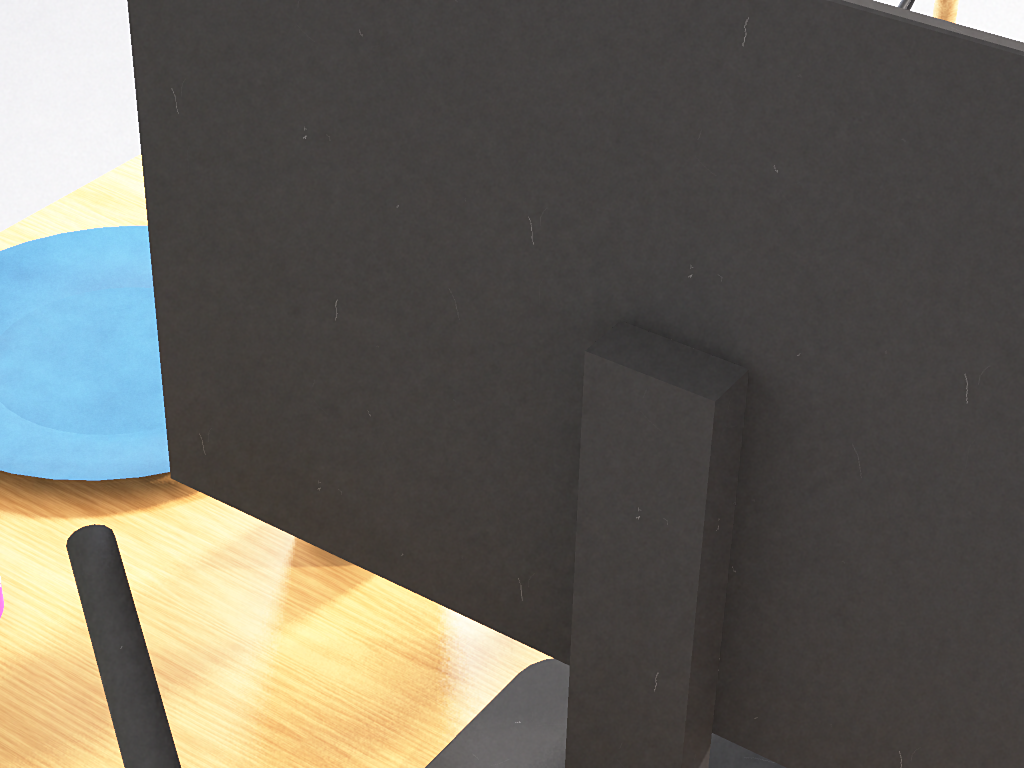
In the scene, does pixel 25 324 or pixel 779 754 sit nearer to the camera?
pixel 779 754

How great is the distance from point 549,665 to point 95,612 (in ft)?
0.786

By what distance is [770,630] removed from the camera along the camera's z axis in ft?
2.723

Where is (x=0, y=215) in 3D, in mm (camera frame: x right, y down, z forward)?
(-678, -223, 2804)

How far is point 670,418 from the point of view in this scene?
2.526ft

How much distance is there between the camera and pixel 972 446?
732 millimetres

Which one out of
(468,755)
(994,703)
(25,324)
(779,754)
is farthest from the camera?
(25,324)

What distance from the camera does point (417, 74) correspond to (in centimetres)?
79.7

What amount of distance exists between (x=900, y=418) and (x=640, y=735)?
19.6cm

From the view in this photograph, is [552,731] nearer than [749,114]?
No

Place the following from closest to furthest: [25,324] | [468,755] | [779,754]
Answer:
[779,754] → [468,755] → [25,324]

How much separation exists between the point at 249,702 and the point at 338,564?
0.111 m

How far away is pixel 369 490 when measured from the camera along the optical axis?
0.930 metres

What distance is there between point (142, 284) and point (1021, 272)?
747 mm

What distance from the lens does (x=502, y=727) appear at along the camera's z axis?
0.999m

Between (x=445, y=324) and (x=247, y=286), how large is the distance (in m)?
0.107

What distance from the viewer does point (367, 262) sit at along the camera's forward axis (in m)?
0.862

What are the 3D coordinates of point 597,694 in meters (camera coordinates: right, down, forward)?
(0.035, 0.127, 0.866)

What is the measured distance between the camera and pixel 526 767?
3.208ft

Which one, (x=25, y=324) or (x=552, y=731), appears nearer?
(x=552, y=731)

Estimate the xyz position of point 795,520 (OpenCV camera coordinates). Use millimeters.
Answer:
(106, 51, 795)

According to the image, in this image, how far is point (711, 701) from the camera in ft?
2.827

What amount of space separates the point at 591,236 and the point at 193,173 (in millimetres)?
201
